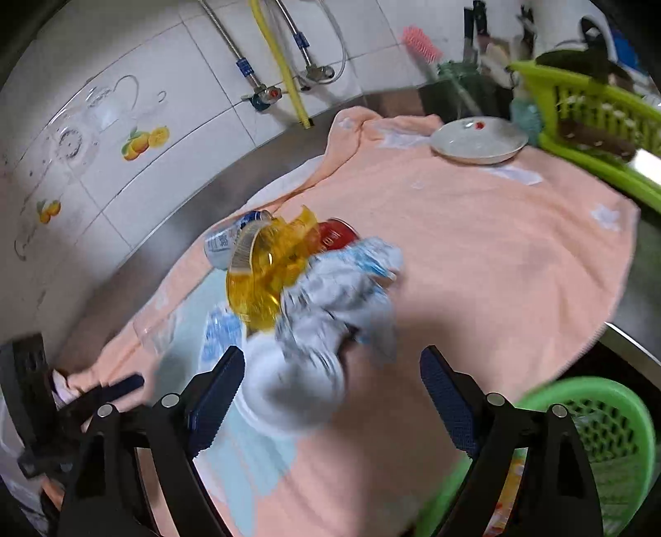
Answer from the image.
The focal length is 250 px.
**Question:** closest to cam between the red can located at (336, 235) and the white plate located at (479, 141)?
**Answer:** red can

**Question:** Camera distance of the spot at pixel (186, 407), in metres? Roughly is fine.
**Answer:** 0.07

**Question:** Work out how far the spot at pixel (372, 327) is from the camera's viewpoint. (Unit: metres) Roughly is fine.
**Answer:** 0.19

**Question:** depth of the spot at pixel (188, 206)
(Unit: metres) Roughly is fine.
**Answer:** 0.41

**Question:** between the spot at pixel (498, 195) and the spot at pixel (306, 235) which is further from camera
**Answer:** spot at pixel (498, 195)

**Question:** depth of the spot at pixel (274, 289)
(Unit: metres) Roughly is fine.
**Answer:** 0.19

